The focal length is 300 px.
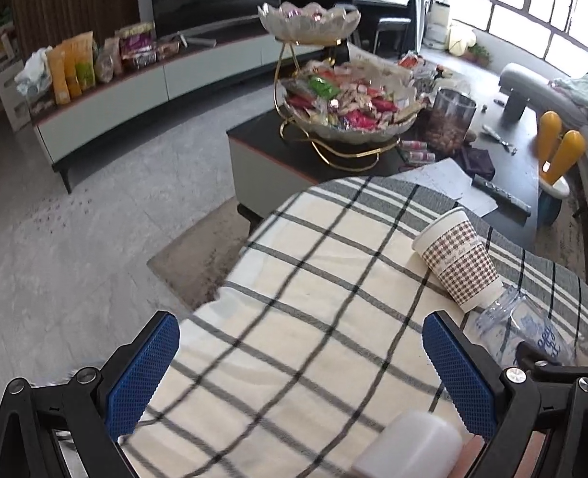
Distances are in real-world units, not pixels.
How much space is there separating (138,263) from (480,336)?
93.5 cm

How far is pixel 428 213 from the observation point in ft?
1.166

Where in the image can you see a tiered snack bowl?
(347, 110)

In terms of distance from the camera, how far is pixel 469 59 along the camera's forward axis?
122.40 inches

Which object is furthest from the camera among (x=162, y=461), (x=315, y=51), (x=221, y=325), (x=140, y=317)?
(x=315, y=51)

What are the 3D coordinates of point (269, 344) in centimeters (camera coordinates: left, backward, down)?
(2.2, -24.9, 9.3)

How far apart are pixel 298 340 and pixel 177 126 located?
148.3 centimetres

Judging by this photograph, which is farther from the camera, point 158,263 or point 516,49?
point 516,49

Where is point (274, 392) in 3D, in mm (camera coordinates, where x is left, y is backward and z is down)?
(17, -221, 127)

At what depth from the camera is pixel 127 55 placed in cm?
98.4

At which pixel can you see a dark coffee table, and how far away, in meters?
(519, 140), 0.736 meters

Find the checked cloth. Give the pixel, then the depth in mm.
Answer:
(304, 288), 286 mm

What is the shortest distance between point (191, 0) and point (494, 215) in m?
1.781

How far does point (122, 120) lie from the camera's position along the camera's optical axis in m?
1.112

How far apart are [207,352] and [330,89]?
53.3cm

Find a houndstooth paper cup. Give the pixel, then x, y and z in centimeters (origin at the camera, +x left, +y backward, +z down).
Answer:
(458, 259), at (-15.6, -24.8, 2.1)

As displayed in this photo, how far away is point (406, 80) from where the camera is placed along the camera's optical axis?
0.560m

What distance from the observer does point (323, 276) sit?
0.295 meters

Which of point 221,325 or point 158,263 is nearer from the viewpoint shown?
point 221,325

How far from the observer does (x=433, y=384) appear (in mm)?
224

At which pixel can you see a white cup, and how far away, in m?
[409,456], 0.141 m

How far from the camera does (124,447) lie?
0.570ft
